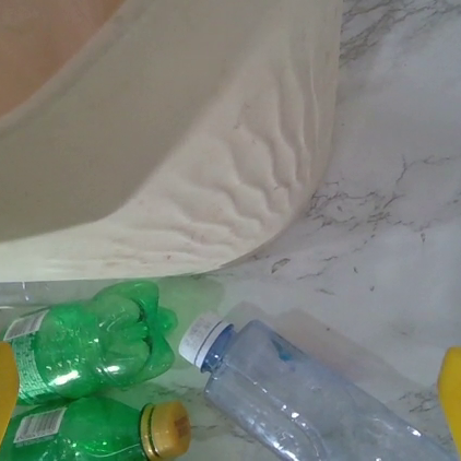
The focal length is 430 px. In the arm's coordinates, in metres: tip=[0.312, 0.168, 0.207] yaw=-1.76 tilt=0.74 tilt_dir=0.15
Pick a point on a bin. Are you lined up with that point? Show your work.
Bin: pixel (237, 155)
Where the gripper would land if lowered straight down: (319, 335)
Offset right in the picture: about -0.004 m
Offset up in the picture: about 0.057 m
Picture right, in the arm's axes = (cos(yaw), sin(yaw)) = (cos(-1.76), sin(-1.76)) = (-0.188, -0.982)
Picture up, in the arm's axes = (-sin(yaw), cos(yaw)) = (0.982, -0.188)
Move = offset right * picture right + offset up * picture up = -0.004 * (-0.188, -0.982) + 0.057 * (0.982, -0.188) = (0.057, -0.007) m
Goal = tip + move = (0.312, 0.168) + (0.057, -0.007) = (0.369, 0.161) m
Distance to move = sqrt(0.057^2 + (-0.007)^2) = 0.057 m
Lined up (within 0.02 m)? 0.057 >= 0.02, so no
